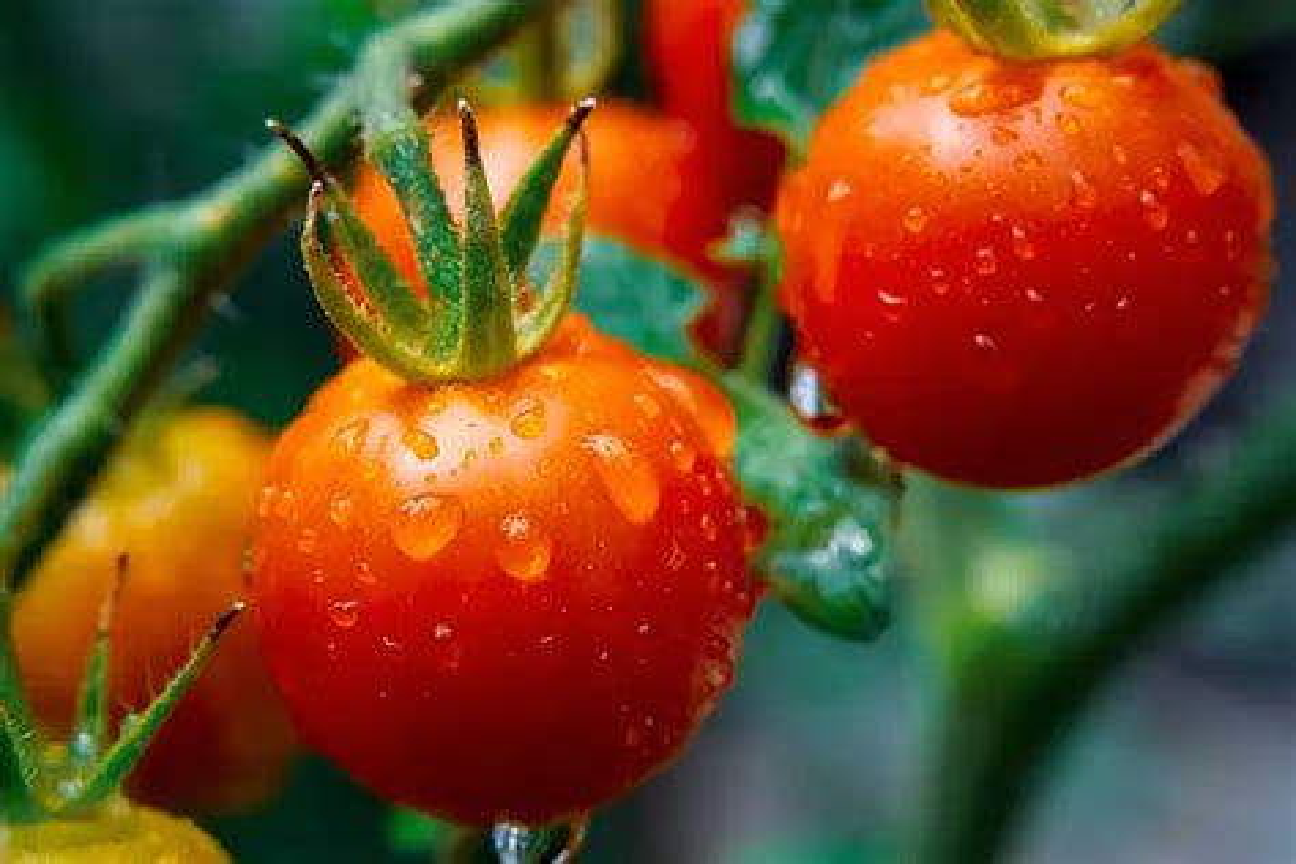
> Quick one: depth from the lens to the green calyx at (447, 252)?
21.5 centimeters
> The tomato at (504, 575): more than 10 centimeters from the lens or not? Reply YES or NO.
YES
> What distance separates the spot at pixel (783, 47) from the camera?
27.0 centimeters
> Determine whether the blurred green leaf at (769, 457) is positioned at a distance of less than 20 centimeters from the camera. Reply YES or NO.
NO
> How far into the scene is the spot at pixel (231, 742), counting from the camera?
27.5 centimeters
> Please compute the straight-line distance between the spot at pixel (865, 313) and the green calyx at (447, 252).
2.7 centimeters
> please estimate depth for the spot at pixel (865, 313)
22.3 centimeters
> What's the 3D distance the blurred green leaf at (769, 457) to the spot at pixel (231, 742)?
5.6 centimeters
